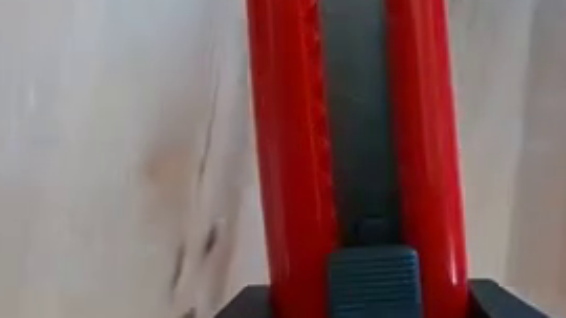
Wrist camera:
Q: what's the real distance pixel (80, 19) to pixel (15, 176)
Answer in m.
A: 0.042 m
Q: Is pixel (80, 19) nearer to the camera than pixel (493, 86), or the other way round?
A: pixel (80, 19)
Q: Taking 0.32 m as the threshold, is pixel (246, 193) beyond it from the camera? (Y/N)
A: N
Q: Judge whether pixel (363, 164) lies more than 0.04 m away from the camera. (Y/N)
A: Y
